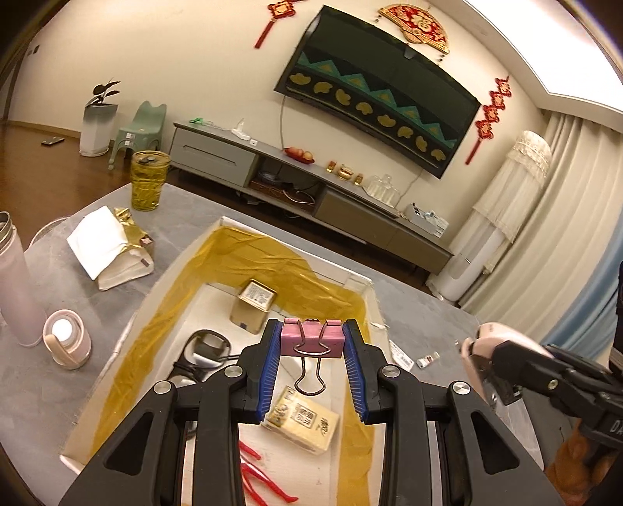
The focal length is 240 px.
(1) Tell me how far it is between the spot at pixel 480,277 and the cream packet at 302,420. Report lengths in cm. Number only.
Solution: 218.7
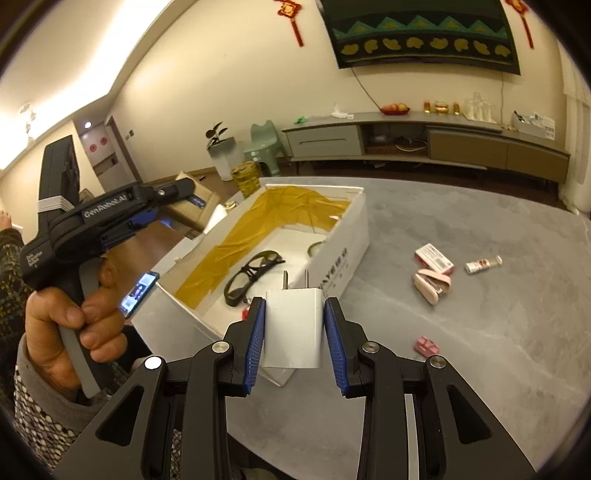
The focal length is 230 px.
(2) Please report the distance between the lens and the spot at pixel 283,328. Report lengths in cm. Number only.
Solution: 10.8
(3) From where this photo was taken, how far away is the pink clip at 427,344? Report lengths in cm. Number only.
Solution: 23.5
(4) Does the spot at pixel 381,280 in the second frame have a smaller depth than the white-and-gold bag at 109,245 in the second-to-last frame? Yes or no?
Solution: No.
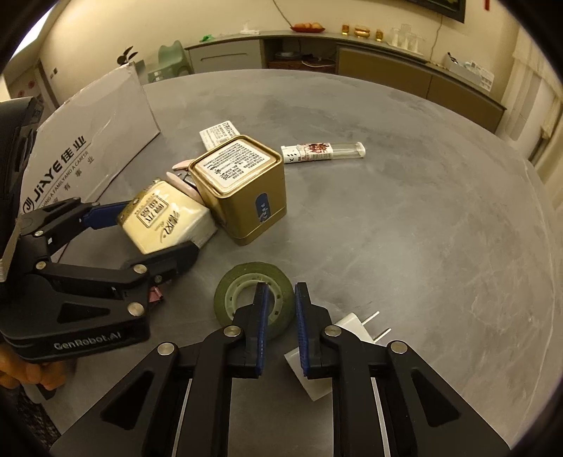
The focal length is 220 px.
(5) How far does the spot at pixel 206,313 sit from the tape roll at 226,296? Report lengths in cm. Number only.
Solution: 2.1
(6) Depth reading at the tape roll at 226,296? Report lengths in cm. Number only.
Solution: 12.2
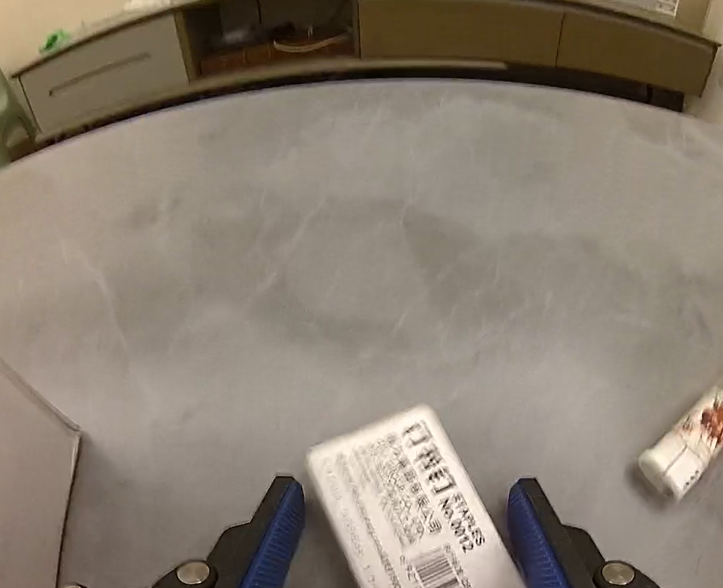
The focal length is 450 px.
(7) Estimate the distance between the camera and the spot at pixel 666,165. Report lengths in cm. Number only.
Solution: 24.1
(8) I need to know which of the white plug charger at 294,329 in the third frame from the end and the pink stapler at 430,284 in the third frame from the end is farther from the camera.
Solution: pink stapler
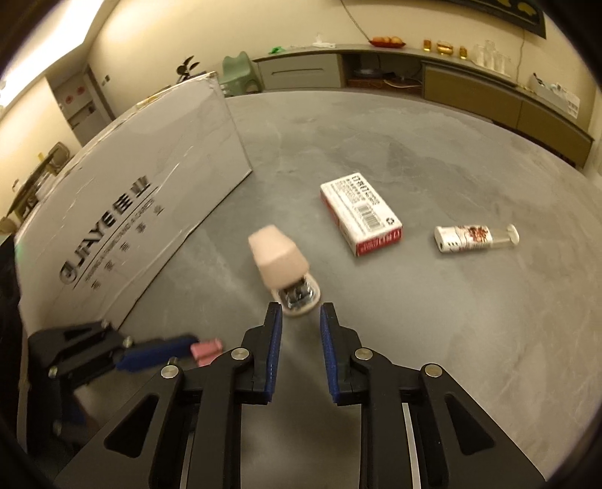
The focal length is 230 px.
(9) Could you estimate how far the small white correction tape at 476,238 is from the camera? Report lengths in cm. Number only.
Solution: 13.2
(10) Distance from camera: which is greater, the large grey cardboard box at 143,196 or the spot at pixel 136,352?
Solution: large grey cardboard box at 143,196
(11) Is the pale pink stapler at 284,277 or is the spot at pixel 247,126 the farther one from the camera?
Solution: spot at pixel 247,126
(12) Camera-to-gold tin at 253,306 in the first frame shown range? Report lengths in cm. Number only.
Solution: 29.4
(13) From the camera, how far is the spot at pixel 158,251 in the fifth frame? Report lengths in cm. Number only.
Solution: 17.8
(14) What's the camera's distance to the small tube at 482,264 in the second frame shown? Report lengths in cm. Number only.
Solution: 28.7
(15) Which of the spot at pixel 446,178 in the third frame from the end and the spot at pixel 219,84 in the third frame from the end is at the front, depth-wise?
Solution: spot at pixel 446,178 in the third frame from the end
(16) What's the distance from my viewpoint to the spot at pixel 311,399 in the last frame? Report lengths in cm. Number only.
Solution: 11.0
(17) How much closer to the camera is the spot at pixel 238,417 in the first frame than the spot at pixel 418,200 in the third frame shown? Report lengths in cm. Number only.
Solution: 9.8
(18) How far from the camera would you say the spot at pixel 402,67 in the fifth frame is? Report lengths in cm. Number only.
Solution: 105.0
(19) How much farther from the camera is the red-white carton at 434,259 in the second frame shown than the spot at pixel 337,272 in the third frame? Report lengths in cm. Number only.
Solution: 19.4
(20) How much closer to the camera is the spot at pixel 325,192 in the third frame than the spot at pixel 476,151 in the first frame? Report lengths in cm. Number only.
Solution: 138.9
